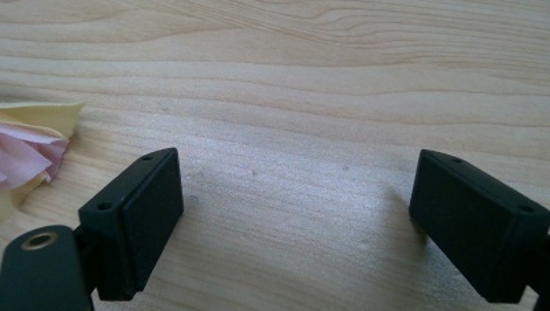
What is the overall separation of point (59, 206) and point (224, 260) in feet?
0.198

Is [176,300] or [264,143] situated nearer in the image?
[176,300]

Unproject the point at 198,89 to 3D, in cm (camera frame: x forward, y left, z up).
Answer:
(12.4, 3.2, 2.8)

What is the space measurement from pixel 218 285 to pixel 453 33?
0.493ft

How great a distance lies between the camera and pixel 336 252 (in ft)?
0.311

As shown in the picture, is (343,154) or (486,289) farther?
(343,154)

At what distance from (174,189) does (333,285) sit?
0.182 feet

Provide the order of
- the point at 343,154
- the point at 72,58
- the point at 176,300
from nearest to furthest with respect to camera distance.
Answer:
1. the point at 176,300
2. the point at 343,154
3. the point at 72,58

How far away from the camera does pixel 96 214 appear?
0.057 metres

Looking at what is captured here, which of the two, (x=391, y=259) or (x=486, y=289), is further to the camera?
(x=391, y=259)

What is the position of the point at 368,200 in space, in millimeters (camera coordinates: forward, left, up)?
(103, -32, -16)

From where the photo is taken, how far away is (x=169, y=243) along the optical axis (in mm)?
96

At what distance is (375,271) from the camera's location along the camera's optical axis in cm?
9.2

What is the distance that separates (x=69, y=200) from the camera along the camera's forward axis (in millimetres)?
102

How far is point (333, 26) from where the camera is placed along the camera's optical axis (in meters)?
0.143

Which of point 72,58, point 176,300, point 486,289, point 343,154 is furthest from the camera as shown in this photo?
point 72,58

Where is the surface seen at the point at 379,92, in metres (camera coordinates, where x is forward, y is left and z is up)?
(0.124, -0.043, 0.026)

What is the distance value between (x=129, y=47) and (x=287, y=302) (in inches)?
4.95

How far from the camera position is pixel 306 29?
14.1 cm

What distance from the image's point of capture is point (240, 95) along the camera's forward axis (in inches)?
4.85

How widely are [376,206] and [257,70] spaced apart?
0.074m

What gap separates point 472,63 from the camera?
0.436 feet

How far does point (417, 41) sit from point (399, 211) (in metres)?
0.085
